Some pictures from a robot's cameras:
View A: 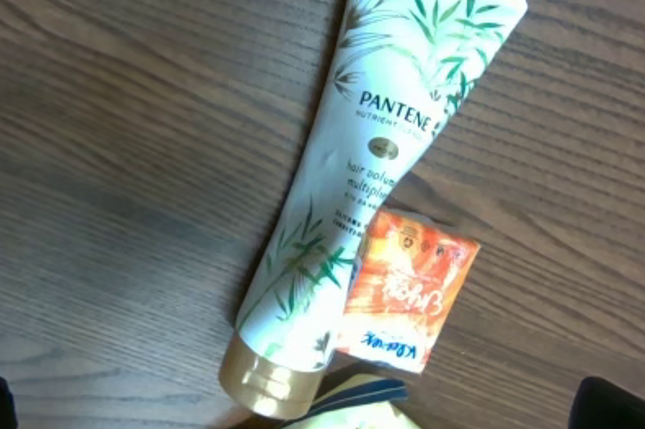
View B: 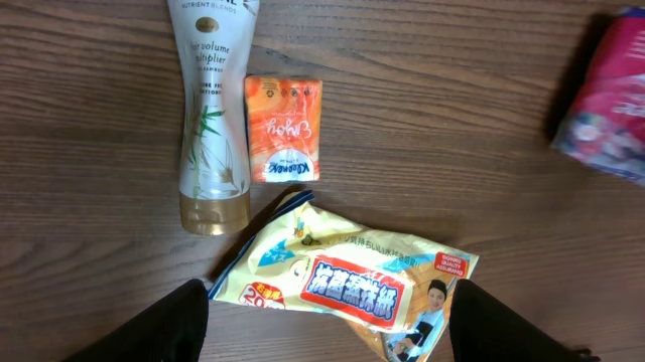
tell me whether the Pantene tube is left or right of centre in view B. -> left
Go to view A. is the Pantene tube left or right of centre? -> right
